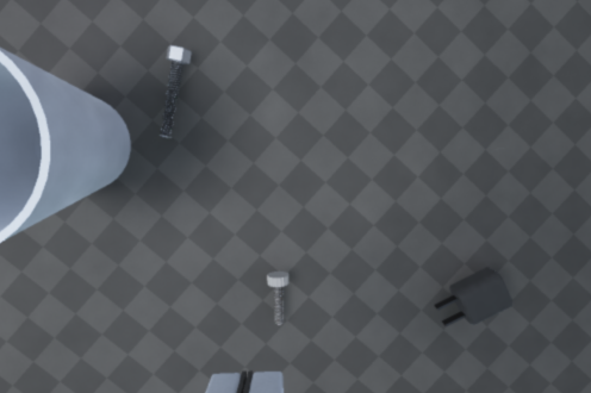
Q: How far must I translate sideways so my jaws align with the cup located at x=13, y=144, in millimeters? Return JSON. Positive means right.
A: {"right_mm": -148}
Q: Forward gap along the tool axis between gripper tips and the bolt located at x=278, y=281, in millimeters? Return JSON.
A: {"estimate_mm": 108}
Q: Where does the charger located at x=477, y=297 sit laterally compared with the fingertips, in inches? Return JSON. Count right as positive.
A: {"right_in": 5.2}
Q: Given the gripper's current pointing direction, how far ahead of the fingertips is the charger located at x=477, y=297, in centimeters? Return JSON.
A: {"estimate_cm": 10.7}
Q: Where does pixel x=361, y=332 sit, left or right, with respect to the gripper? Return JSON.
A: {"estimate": "right"}
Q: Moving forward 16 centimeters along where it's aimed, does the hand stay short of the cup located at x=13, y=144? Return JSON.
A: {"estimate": false}
